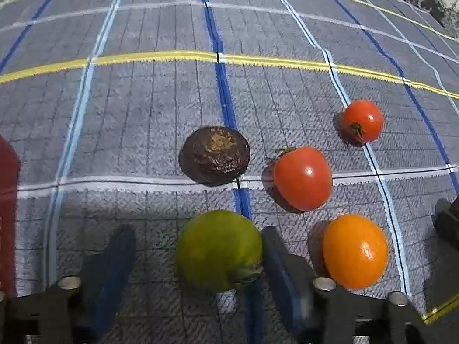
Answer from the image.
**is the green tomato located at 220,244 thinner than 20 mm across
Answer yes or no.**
no

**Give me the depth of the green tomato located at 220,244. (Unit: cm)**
Its depth is about 9.9 cm.

